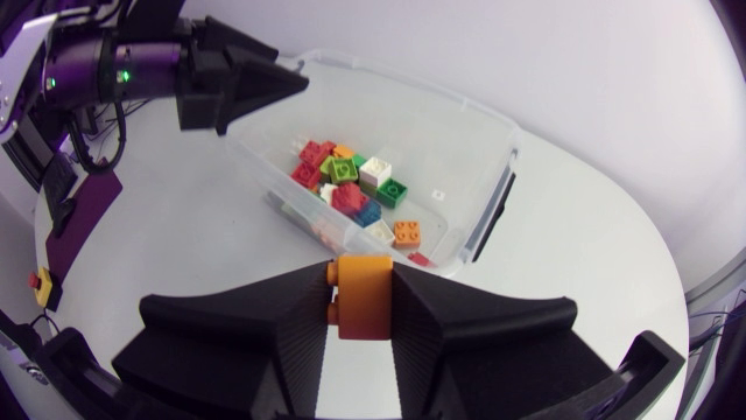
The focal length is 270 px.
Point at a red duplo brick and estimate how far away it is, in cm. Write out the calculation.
Pixel: (347, 198)
Opposite edges: (339, 187), (357, 212)
Apparent size = sqrt((357 - 339)**2 + (212 - 187)**2) = 31 px
Real size ~ 3.9 cm
Depth = focal length * real size / apparent size = 270 * 3.9 / 31 = 34.0 cm
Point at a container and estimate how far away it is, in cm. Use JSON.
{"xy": [368, 109], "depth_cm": 32.5}
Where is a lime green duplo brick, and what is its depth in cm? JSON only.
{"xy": [343, 170], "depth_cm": 35.7}
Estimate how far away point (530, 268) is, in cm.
31.3
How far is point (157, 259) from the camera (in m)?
0.325
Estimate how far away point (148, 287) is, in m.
0.297
